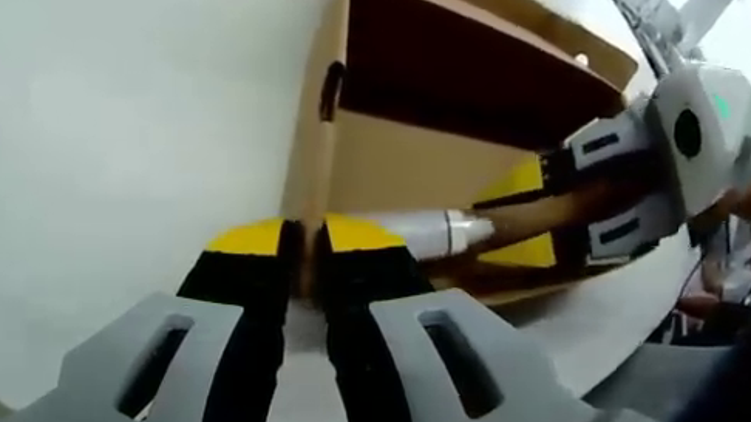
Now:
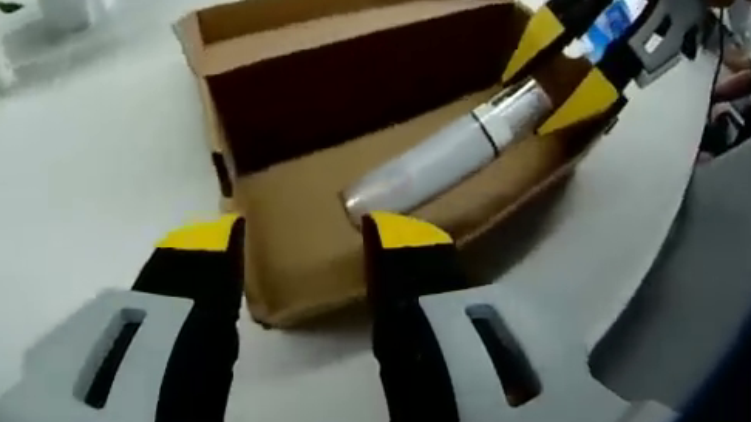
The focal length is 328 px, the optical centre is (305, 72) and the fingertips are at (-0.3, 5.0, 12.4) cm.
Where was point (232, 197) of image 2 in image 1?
[331, 121]
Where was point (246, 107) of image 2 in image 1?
[371, 29]
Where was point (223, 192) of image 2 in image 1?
[319, 112]
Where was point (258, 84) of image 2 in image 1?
[390, 13]
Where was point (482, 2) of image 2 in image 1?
[594, 73]
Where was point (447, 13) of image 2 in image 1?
[563, 59]
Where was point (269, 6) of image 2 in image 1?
out of view
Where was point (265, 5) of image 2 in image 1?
out of view
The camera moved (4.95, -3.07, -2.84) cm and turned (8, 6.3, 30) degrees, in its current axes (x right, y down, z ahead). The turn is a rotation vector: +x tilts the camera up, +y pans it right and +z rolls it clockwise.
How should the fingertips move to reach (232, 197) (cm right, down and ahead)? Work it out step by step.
In image 1: (331, 121)
Lens distortion: small
Corrected for the turn = (331, 121) rotated by (-8, -6.3, -30) degrees = (330, 156)
Parallax in x = 330 - 232 = 98 px
Pixels from centre = 330 - 305 = 25 px
Depth = (focal length · move right - pixels from centre · move ahead) / parallax = (328 · 4.95 - 25 · (-2.84)) / 98 = (1623.6 - (-71)) / 98 = 1694.6 / 98 = 17.3 cm
Right of the camera ≈ -4.1 cm
Down from the camera ≈ 7.0 cm
Offset = (right, down, depth) - fingertips = (-4.1, 7.0, 17.3) - (-0.3, 5.0, 12.4) = (-3.8, 2.0, 4.9) cm
Between the fingers? no
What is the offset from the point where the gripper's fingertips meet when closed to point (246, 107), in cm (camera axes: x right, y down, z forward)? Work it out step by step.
In image 1: (371, 29)
Lens distortion: small
Corrected for the turn = (371, 29) rotated by (-8, -6.3, -30) degrees = (317, 56)
Parallax in x = 317 - 246 = 71 px
Pixels from centre = 317 - 305 = 12 px
Depth = (focal length · move right - pixels from centre · move ahead) / parallax = (328 · 4.95 - 12 · (-2.84)) / 71 = (1623.6 - (-34.08)) / 71 = 1657.68 / 71 = 23.3 cm
Right of the camera = (x - centre x) · depth / focal length = (246 - 305) · 23.3 / 328 = -4.2 cm
Down from the camera = (y - centre y) · depth / focal length = (107 - 72) · 23.3 / 328 = 2.5 cm
Offset = (right, down, depth) - fingertips = (-4.2, 2.5, 23.3) - (-0.3, 5.0, 12.4) = (-3.9, -2.5, 10.9) cm
Between the fingers? no
